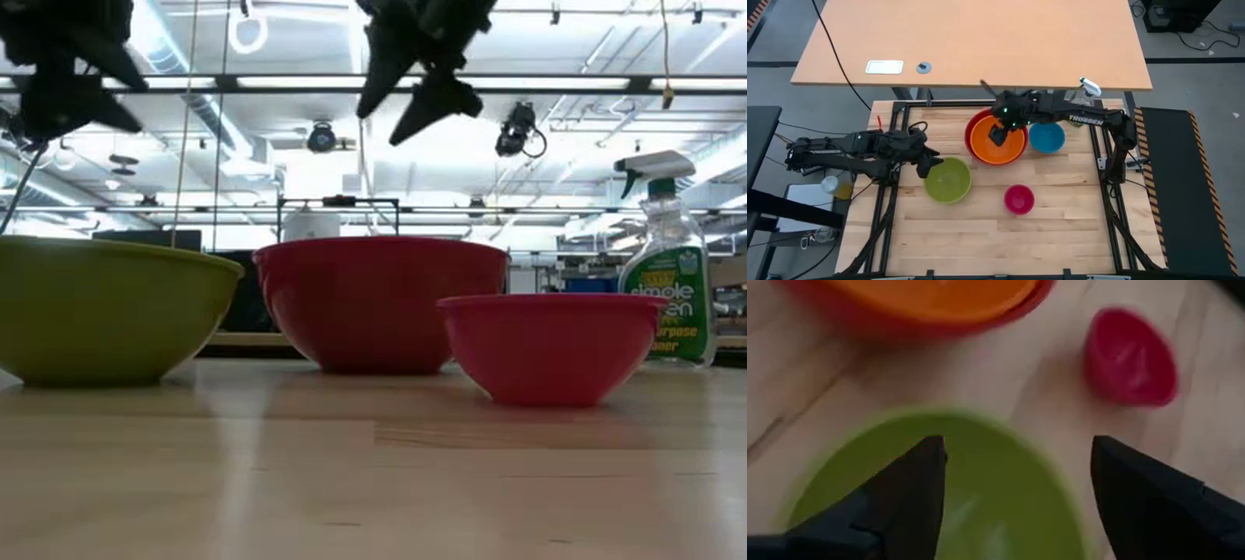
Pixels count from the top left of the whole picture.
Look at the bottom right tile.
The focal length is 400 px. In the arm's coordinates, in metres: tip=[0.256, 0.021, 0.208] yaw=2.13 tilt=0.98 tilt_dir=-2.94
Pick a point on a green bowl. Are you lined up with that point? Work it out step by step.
Green bowl: at (960, 519)
Going straight down, the gripper lands at: (863, 559)
Error right in the image ≈ 0.064 m
Error up in the image ≈ 0.030 m
Image right, in the arm's axes = (cos(yaw), sin(yaw)) = (cos(2.13), sin(2.13)) = (-0.531, 0.848)
Image up, in the arm's axes = (-sin(yaw), cos(yaw)) = (-0.848, -0.531)
Move = error right · image right + error up · image up = 0.064 · (-0.531, 0.848) + 0.030 · (-0.848, -0.531) = (-0.059, 0.038) m
Goal = tip + move = (0.256, 0.021) + (-0.059, 0.038) = (0.197, 0.059) m
Length of the move = √((-0.059)² + 0.038²) = 0.070 m
Lined up (within 0.02 m)? 0.070 ≥ 0.02, so no
